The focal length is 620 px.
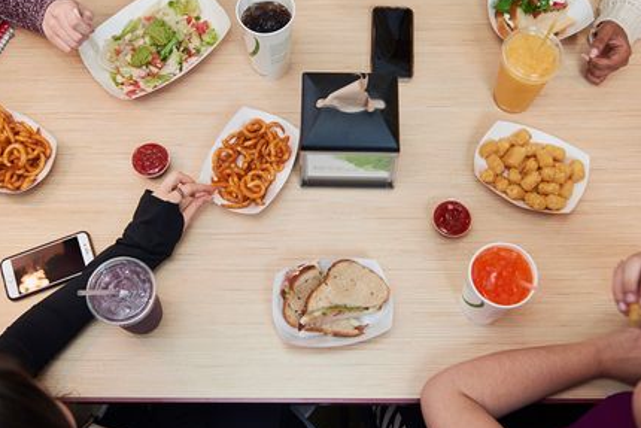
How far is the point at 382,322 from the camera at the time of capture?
131 cm

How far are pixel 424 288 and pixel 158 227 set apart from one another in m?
0.59

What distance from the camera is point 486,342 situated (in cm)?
133

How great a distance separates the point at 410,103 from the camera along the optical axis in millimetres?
1549

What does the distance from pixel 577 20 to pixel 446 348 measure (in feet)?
2.99

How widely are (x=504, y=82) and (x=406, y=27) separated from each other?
0.30 metres

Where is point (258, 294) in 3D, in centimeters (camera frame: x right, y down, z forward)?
(-14, 17, 136)

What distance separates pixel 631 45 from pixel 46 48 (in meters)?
1.49

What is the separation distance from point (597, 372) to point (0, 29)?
1.64 meters

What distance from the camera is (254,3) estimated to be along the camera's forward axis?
1.46 metres

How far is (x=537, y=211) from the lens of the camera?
1.43 meters

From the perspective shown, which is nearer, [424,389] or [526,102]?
[424,389]

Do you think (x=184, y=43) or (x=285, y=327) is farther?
(x=184, y=43)

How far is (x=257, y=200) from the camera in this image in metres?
1.40

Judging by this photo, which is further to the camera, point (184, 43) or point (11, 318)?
point (184, 43)

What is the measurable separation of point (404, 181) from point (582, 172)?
39 cm

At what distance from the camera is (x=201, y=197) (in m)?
1.41

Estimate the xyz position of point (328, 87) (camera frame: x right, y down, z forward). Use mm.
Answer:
(16, -263, 1287)

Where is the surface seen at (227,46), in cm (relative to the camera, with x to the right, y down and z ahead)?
(-24, -44, 161)

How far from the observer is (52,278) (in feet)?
4.45

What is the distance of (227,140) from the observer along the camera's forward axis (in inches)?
57.3
